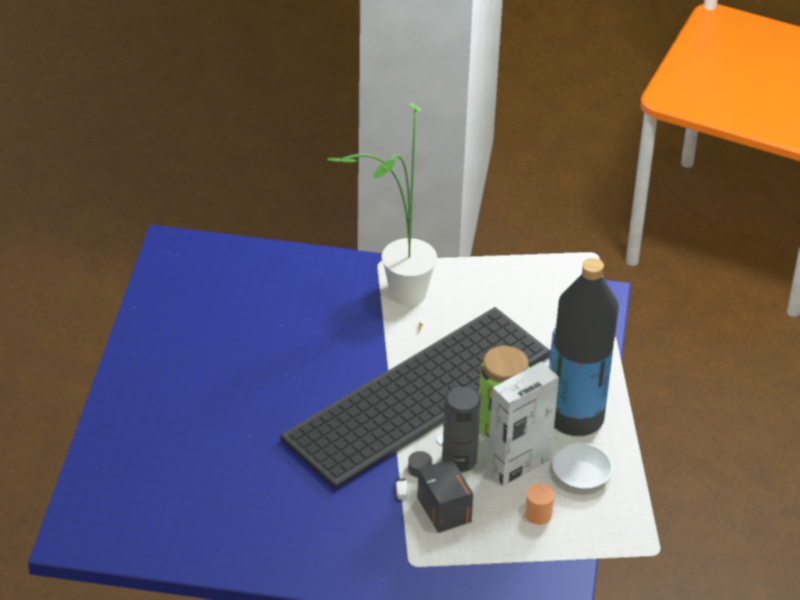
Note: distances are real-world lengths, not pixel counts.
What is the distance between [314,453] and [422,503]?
0.182 m

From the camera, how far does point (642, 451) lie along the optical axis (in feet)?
14.951

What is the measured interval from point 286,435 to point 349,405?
110mm

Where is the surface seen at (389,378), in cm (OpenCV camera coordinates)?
(-1.6, 12.0, 335.1)

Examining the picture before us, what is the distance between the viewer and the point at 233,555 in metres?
3.114

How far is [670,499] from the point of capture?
446.3 centimetres

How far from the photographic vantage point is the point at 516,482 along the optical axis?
10.578 feet

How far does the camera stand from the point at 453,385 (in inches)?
131.52

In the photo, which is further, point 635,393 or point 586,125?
point 586,125

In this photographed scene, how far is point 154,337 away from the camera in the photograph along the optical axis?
134.88 inches

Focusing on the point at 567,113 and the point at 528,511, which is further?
the point at 567,113

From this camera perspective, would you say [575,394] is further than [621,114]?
No

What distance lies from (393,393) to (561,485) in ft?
0.981

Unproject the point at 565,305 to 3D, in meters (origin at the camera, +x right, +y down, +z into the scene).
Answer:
(0.237, 0.008, 3.144)

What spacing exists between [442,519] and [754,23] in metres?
2.096

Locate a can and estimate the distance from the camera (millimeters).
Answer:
(461, 427), 3164 millimeters

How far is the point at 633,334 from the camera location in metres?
4.806

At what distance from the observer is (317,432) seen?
3265mm
